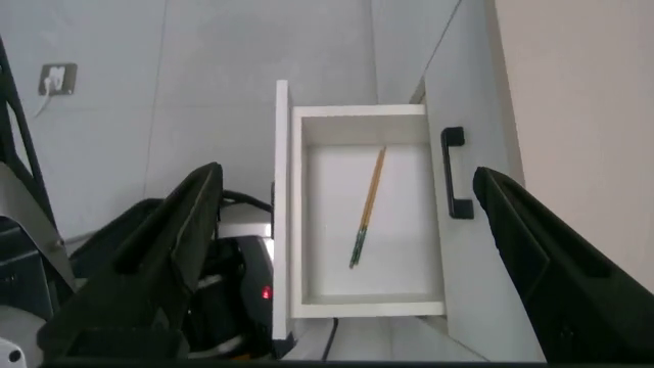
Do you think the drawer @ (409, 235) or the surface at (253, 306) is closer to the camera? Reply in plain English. The drawer @ (409, 235).
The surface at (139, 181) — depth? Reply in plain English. Approximately 1072mm.
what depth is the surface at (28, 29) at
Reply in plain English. It's roughly 1242mm from the lens.
